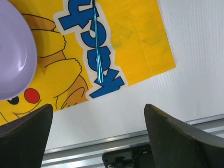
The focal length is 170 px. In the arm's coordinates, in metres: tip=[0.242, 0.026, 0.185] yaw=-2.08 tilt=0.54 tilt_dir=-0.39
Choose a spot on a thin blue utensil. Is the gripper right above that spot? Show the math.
Thin blue utensil: pixel (97, 39)
Spot straight below the gripper: (105, 64)
Offset right in the image ~ -0.016 m
Offset up in the image ~ 0.044 m
Image right, in the arm's axes = (cos(yaw), sin(yaw)) = (cos(-2.08), sin(-2.08)) = (-0.487, -0.873)
Image up, in the arm's axes = (-sin(yaw), cos(yaw)) = (0.873, -0.487)
Move = offset right * image right + offset up * image up = -0.016 * (-0.487, -0.873) + 0.044 * (0.873, -0.487) = (0.046, -0.007) m
Target = tip + move = (0.242, 0.026) + (0.046, -0.007) = (0.288, 0.019) m
Distance to move = sqrt(0.046**2 + (-0.007)**2) = 0.047 m
Lined up (within 0.02 m)? 0.047 >= 0.02, so no
